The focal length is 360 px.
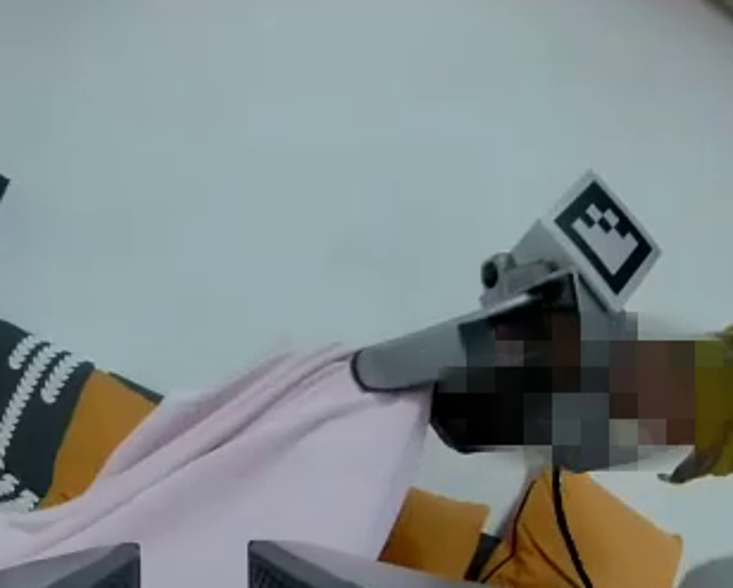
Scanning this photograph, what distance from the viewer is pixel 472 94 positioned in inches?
33.08

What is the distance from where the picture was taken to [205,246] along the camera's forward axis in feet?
2.241

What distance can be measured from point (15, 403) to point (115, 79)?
0.898m

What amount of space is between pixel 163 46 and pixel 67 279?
0.704m

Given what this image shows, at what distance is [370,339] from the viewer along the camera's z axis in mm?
667

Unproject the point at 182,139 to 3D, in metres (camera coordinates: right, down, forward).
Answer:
(-0.385, -0.376, 0.745)

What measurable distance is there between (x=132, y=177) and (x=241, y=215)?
0.297m

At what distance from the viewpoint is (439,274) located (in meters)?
0.715

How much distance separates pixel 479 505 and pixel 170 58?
1.189 metres

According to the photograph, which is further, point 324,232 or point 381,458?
point 324,232

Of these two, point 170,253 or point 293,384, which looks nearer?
point 293,384

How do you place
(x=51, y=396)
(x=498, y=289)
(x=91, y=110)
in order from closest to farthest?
(x=498, y=289) < (x=51, y=396) < (x=91, y=110)

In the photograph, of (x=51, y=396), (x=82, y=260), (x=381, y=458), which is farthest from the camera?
(x=82, y=260)

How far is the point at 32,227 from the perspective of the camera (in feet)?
2.140

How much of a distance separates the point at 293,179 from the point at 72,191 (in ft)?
1.804

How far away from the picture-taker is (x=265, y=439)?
0.174m

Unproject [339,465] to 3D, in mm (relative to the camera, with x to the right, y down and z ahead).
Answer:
(-10, 88, 180)

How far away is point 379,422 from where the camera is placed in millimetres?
202

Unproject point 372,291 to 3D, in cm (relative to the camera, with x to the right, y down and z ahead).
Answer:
(1.1, -0.5, 69.3)

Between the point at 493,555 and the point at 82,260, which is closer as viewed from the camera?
the point at 493,555

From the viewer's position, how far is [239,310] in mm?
656

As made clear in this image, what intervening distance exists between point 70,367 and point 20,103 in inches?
37.35

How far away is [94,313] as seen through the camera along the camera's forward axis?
618 mm
